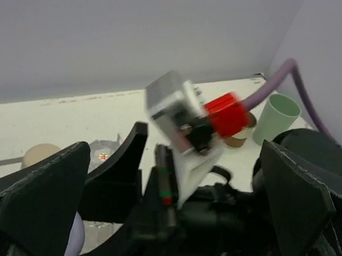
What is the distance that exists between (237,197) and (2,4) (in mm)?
575

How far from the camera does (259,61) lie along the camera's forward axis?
1016 millimetres

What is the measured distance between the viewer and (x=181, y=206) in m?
0.191

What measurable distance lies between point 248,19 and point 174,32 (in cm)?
24.7

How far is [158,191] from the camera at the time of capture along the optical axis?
0.184m

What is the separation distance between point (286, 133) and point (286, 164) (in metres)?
0.095

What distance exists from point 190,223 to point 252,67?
3.023ft

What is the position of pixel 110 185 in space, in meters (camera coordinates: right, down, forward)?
(-0.049, 0.047, 0.246)

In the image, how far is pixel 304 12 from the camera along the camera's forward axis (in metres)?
0.894

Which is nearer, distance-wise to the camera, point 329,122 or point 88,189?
point 88,189

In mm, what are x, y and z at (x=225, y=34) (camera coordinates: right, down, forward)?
(162, -281, 851)

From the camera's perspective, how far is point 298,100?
0.964m

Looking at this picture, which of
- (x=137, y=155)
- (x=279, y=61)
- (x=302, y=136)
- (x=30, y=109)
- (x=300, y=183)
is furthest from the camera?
(x=279, y=61)

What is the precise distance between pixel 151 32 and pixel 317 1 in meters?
0.530

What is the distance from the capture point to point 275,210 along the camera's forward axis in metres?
0.121

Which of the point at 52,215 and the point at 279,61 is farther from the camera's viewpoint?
the point at 279,61

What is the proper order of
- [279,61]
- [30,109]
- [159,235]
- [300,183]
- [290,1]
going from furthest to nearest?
[279,61] → [290,1] → [30,109] → [159,235] → [300,183]

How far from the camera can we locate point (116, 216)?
0.869 feet

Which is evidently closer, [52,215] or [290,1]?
[52,215]

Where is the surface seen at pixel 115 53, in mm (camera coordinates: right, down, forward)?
(-139, -189, 741)

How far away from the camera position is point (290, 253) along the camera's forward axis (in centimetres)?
10.3

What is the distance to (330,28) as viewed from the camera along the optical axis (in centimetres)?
82.7

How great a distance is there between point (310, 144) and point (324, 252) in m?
0.125
